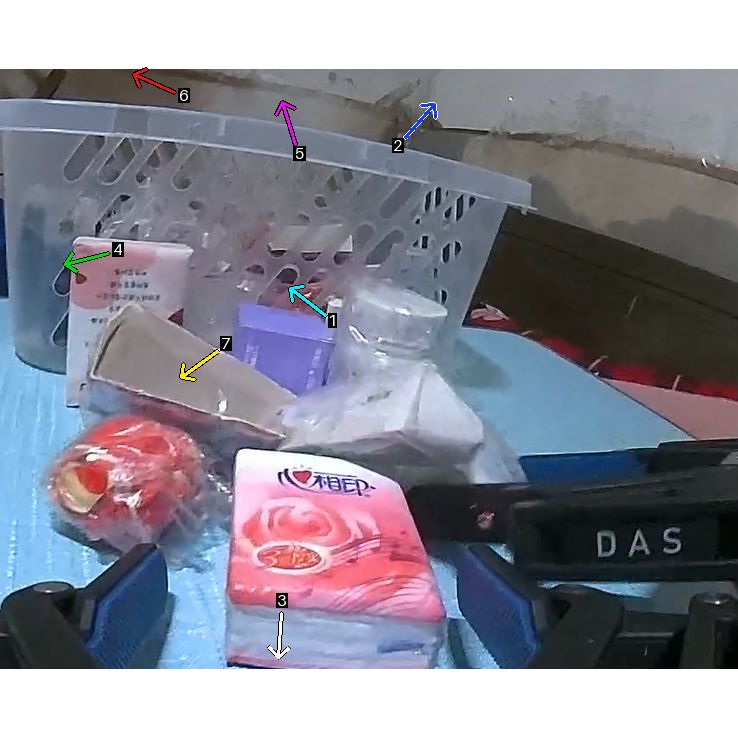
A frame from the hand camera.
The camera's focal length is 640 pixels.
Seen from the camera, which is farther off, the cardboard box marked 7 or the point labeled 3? The cardboard box marked 7
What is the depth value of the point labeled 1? 30.7 cm
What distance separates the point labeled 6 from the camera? 91.8 cm
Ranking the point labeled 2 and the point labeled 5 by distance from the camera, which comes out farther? The point labeled 2
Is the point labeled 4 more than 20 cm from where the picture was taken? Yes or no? Yes
